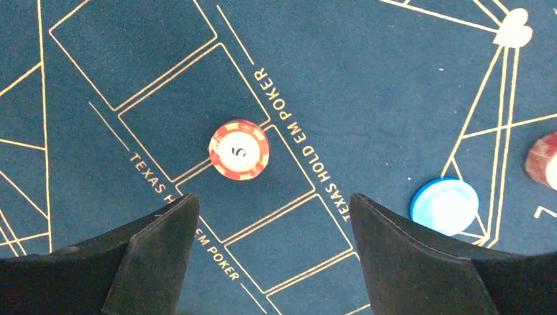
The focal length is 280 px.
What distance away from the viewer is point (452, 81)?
0.189 metres

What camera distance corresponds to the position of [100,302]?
6.6cm

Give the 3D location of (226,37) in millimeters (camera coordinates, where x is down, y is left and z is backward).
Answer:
(-78, 34, -178)

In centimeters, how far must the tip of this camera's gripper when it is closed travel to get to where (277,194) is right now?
6.6

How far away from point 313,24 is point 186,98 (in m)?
0.096

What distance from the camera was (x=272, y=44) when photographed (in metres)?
0.180

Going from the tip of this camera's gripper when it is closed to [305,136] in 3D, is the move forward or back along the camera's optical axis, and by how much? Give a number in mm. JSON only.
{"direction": "forward", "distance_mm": 51}

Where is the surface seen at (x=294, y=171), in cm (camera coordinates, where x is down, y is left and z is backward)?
(0.8, -1.1, -20.9)

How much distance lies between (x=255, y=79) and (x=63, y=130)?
14.1 centimetres

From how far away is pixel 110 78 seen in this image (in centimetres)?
18.5

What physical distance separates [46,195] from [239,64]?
17.9cm

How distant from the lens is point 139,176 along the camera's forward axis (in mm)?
209

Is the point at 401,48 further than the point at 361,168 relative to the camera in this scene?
No

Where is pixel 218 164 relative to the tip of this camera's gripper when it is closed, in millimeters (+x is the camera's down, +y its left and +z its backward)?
(-16, 39, -41)

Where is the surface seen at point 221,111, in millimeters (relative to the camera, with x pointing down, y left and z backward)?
(-34, 40, -194)

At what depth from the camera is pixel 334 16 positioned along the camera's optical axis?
175 millimetres

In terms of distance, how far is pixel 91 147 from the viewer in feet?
0.659

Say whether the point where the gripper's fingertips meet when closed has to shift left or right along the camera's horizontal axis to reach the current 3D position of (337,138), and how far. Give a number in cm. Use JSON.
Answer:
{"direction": "right", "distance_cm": 4.3}

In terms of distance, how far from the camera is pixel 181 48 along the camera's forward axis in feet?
0.591

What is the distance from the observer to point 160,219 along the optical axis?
103 mm

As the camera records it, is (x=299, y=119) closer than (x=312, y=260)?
Yes

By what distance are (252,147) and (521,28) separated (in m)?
0.188

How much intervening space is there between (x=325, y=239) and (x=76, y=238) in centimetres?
20.2

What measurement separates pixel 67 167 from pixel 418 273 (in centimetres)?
23.5
